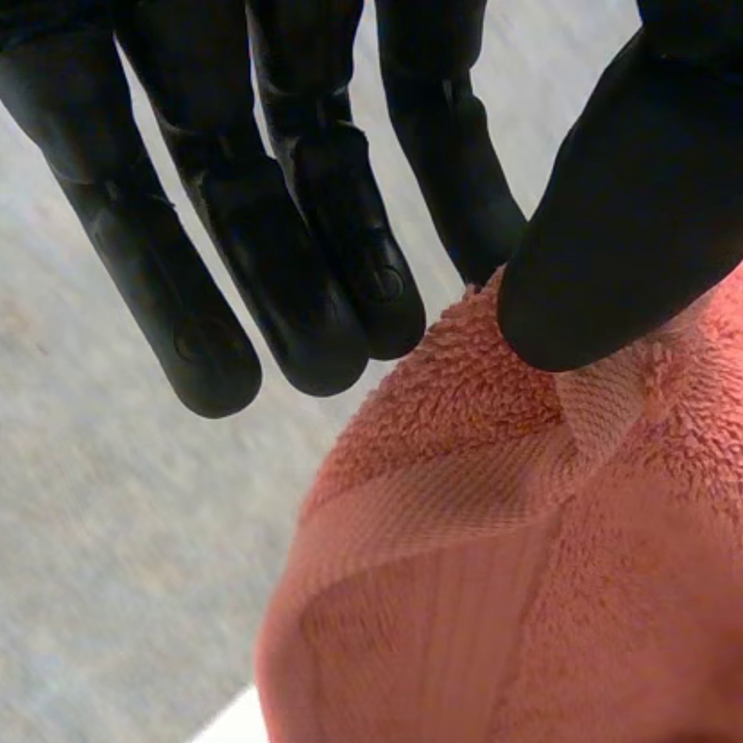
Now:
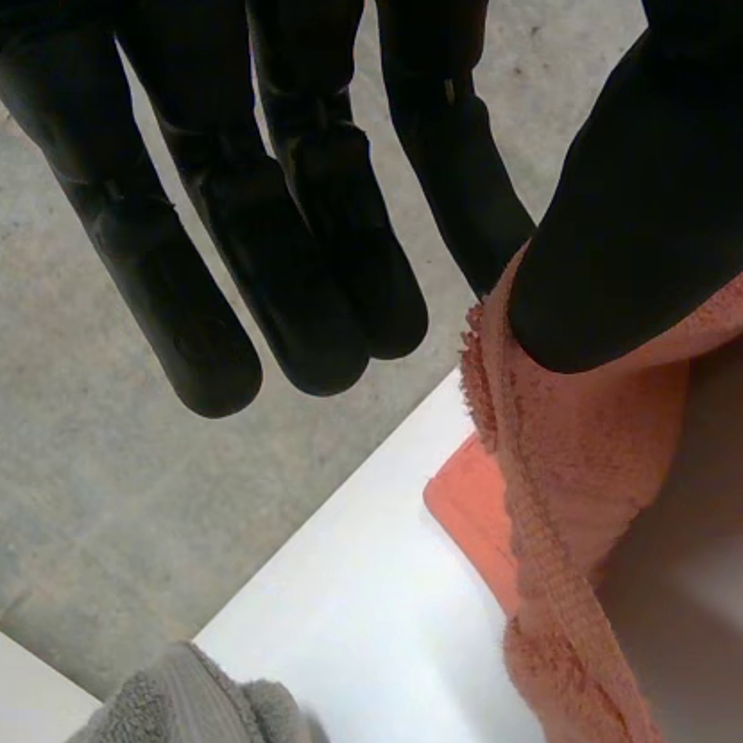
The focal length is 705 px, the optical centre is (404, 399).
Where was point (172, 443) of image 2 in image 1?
[126, 619]
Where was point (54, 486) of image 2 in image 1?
[8, 658]
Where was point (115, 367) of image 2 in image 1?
[82, 549]
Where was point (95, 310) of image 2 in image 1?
[71, 497]
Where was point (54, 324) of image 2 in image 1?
[31, 509]
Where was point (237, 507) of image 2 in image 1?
[179, 680]
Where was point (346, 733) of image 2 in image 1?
out of view
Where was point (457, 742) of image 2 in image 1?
out of view
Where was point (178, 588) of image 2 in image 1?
out of view
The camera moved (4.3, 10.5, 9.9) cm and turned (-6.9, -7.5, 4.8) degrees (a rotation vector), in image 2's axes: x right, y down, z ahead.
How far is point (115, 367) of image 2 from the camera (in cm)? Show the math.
In image 1: (82, 549)
Lens distortion: small
Corrected for the turn = (82, 549) rotated by (6.9, 7.5, -4.8) degrees = (202, 478)
Shift in y = 478 - 367 = 111 px
Pixels from centre = 478 - 399 = 79 px
Depth = (focal length * move down - pixels from centre * move ahead) / shift = (705 * 10.5 - 79 * 9.9) / 111 = (7402.5 - 782.1) / 111 = 6620.4 / 111 = 59.6 cm
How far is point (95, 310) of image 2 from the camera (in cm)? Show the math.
In image 1: (71, 497)
Lens distortion: small
Corrected for the turn = (71, 497) rotated by (6.9, 7.5, -4.8) degrees = (186, 431)
Shift in y = 431 - 310 = 121 px
Pixels from centre = 431 - 399 = 32 px
Depth = (focal length * move down - pixels from centre * move ahead) / shift = (705 * 10.5 - 32 * 9.9) / 121 = (7402.5 - 316.8) / 121 = 7085.7 / 121 = 58.6 cm
